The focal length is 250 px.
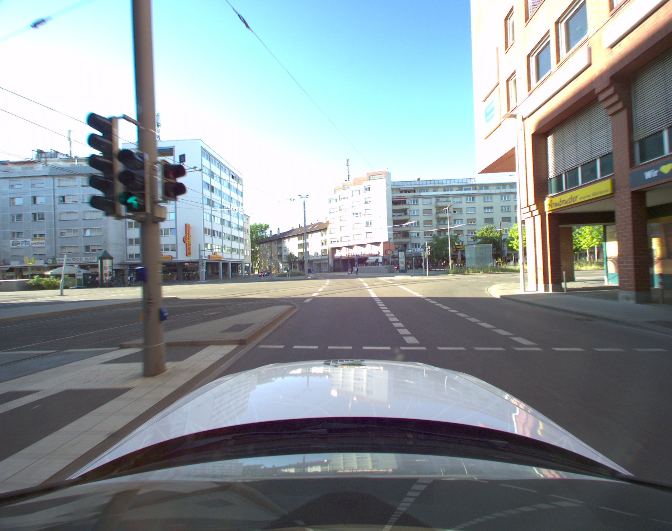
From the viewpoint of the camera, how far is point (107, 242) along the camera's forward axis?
137ft

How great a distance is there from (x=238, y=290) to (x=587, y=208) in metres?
20.7

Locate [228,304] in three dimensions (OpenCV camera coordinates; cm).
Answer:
(-515, 181, 1155)

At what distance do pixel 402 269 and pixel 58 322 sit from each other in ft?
148

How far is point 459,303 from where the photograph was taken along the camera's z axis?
397 inches

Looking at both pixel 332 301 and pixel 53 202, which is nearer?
pixel 332 301

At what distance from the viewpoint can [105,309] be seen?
11.2 m

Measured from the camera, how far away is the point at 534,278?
40.8 feet

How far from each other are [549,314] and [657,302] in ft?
11.9

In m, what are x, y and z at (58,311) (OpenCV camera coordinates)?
(-11.68, 1.93, 10.43)

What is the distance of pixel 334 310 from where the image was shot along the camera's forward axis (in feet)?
28.7

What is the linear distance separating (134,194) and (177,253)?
48.6m

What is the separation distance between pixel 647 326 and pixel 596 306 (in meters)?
2.45

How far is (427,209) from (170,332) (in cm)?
6433

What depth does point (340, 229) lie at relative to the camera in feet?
228

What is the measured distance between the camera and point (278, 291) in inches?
669

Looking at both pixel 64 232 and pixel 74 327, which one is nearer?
pixel 74 327

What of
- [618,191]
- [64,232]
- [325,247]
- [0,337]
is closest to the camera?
[0,337]

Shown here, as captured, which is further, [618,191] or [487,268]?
[487,268]

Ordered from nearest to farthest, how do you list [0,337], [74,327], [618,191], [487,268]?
1. [0,337]
2. [74,327]
3. [618,191]
4. [487,268]

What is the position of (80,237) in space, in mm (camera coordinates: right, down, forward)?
(-43337, -4327, 41860)

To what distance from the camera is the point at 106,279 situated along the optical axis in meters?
36.5

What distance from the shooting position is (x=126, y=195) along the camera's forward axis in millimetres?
3686
